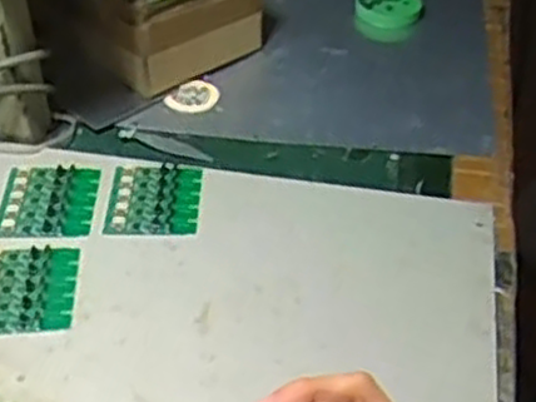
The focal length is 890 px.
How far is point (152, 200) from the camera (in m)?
0.63
